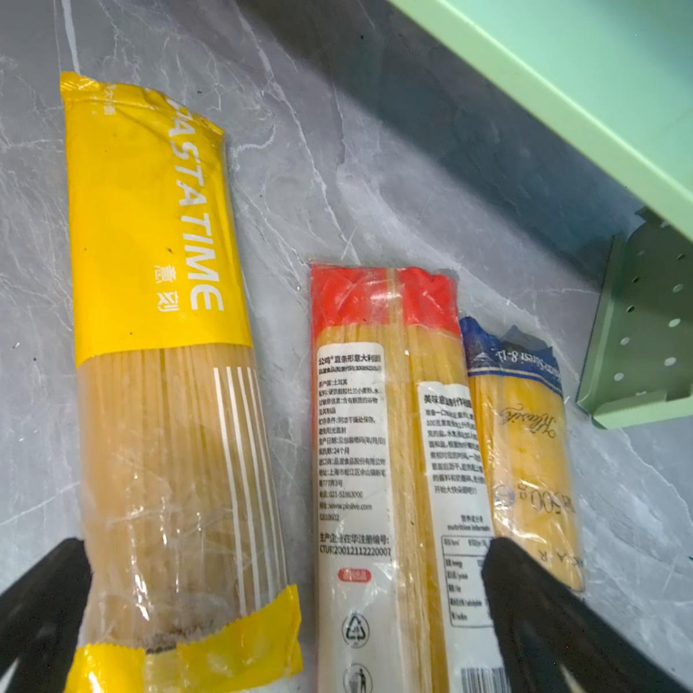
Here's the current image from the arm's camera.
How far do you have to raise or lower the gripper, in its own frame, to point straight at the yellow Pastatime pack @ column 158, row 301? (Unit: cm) In the eye-in-hand camera, the up/down gap between the gripper's aim and the yellow Pastatime pack @ column 158, row 301 is 2 cm up.
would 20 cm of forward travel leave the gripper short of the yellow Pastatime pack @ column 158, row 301 No.
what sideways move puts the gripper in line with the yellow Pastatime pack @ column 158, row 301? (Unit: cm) Seen from the wrist camera, the yellow Pastatime pack @ column 158, row 301 is offset from the fingertips by 6 cm to the left.
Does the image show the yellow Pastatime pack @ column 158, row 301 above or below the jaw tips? The yellow Pastatime pack @ column 158, row 301 appears above the jaw tips in the image.
